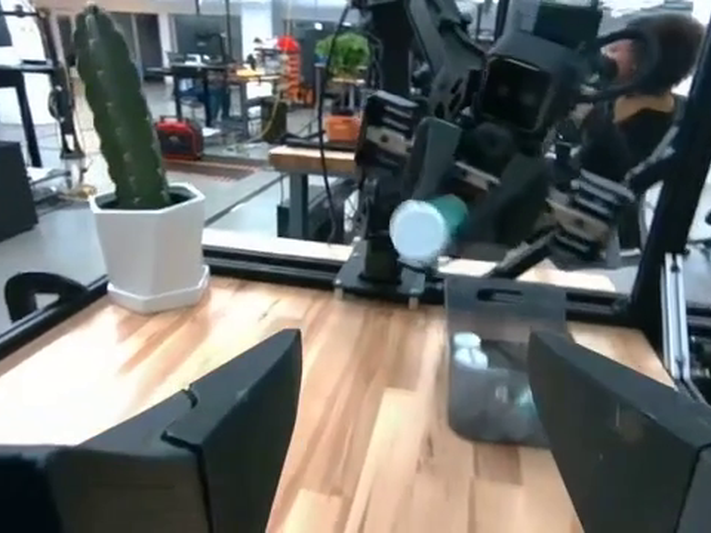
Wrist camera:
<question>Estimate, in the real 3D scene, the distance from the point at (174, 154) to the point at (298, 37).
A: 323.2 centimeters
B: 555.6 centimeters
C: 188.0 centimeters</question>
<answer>C</answer>
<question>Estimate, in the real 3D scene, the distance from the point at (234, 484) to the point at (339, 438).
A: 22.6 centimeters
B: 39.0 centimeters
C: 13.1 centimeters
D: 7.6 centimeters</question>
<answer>B</answer>
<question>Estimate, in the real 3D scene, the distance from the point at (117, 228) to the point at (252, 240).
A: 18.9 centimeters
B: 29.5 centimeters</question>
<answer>B</answer>
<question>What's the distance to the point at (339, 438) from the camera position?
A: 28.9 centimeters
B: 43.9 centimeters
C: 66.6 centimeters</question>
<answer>B</answer>
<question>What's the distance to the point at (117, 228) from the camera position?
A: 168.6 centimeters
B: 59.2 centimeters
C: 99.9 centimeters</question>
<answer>B</answer>
